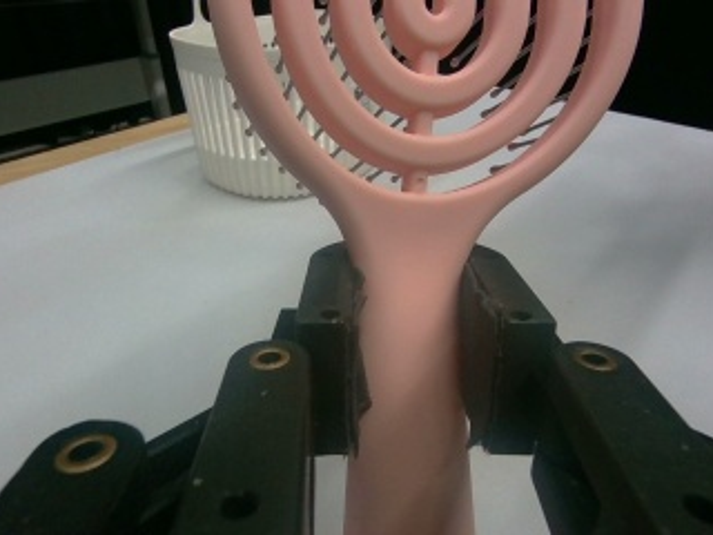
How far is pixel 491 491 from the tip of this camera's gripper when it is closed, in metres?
0.099

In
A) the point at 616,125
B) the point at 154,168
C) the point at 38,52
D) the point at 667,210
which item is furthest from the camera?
the point at 38,52

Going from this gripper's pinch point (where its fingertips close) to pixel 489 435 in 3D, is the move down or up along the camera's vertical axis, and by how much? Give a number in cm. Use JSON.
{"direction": "down", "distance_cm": 2.1}

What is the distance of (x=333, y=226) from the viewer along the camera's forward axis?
316mm

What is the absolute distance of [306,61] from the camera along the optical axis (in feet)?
0.248

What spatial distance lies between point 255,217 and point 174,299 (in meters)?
0.091

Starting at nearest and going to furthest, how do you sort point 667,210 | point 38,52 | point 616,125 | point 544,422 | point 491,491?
point 544,422 → point 491,491 → point 667,210 → point 616,125 → point 38,52

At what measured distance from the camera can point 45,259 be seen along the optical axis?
11.08 inches

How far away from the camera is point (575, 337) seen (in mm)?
233

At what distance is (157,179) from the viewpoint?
37.0cm

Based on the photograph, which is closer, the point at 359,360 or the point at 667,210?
the point at 359,360

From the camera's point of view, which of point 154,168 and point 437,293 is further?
point 154,168

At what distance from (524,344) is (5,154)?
6.240ft

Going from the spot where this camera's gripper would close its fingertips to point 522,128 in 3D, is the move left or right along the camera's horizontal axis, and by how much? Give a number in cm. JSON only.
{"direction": "right", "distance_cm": 2.0}

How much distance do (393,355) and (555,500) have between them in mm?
36

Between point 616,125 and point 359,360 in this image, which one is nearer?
point 359,360

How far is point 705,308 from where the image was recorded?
9.94 inches

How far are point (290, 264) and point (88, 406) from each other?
4.93 inches

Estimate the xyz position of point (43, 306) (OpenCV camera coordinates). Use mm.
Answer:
(-161, 20, 248)

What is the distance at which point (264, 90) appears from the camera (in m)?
0.074

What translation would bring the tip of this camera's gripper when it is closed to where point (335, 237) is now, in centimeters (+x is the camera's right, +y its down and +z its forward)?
(-2.3, -2.7, 19.3)

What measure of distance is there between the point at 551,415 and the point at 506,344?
1.3 centimetres

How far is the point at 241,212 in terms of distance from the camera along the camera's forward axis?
1.080 feet

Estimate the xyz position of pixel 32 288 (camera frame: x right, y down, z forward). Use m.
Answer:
(-0.175, 0.011, 0.260)

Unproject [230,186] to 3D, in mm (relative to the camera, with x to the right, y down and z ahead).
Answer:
(-89, -58, 344)

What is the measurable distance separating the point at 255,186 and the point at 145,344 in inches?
5.74

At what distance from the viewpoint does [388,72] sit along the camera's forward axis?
0.081 m
